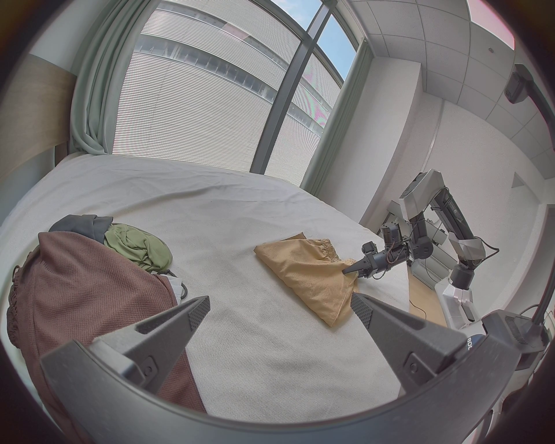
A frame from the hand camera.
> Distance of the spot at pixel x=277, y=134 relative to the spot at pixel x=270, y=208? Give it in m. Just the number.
1.077
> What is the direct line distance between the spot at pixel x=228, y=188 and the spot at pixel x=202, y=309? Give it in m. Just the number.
0.725
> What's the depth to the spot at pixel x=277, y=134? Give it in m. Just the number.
1.385
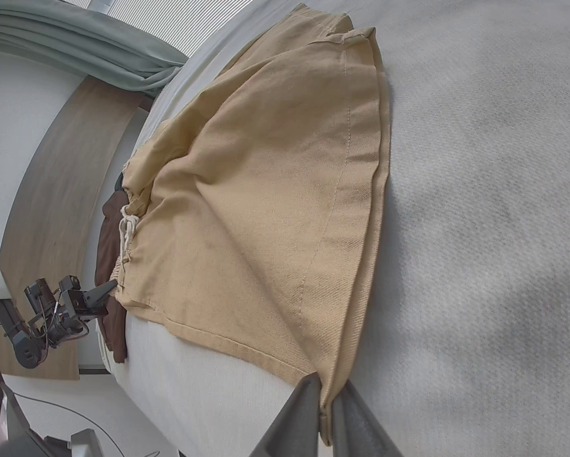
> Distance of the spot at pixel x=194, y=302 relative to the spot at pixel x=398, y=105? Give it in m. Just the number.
0.207
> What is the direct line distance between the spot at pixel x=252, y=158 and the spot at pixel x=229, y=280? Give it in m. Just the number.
0.090
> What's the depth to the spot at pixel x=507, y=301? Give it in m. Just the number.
0.050
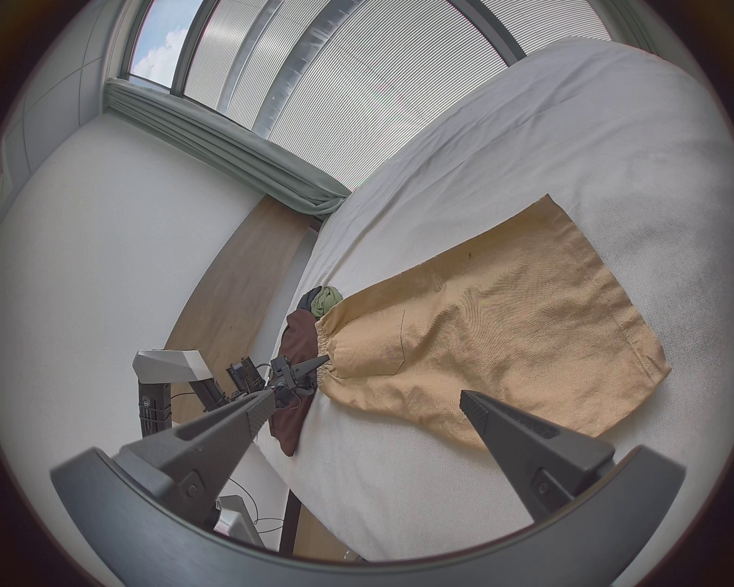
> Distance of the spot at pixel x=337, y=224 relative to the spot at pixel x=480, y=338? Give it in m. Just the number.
1.014
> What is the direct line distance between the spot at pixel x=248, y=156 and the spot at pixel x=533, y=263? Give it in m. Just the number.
1.517
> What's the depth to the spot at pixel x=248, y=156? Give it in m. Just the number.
1.000
